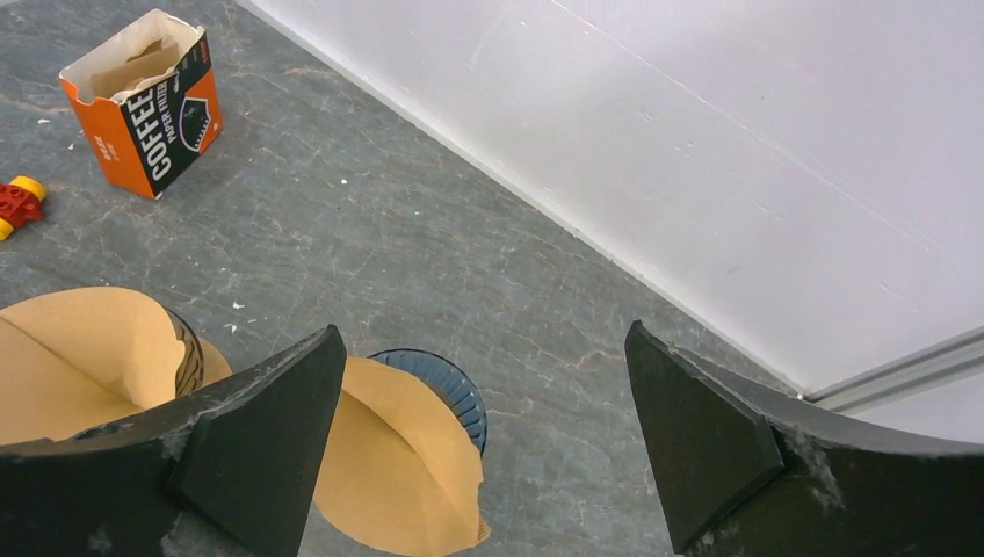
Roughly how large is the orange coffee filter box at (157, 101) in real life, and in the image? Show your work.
Actual span ≈ 14.0 cm
Opposite edges: (87, 136), (214, 75)
Apparent span = √((214 - 87)² + (136 - 75)²) = 141 px
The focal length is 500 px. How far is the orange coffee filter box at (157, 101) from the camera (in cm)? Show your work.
Distance = focal length × actual span / apparent span = 500 × 14.0 / 141 = 49.6 cm
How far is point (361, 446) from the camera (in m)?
0.28
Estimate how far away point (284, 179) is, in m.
0.60
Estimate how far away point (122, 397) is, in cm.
34.2
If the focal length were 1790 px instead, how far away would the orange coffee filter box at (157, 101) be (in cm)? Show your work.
Distance = focal length × actual span / apparent span = 1790 × 14.0 / 141 = 177.7 cm
